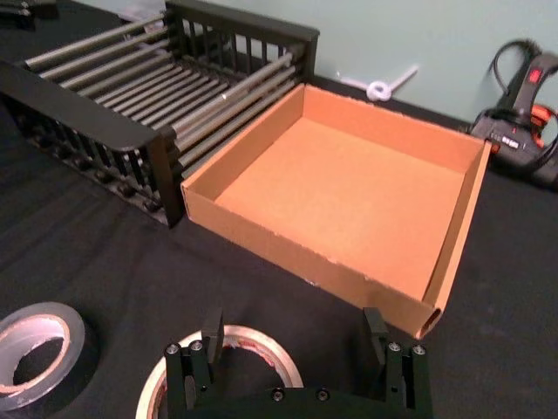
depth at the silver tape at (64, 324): 199 mm
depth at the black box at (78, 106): 249 mm
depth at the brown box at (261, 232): 242 mm
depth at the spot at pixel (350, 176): 332 mm
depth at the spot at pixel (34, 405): 173 mm
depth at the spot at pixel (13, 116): 355 mm
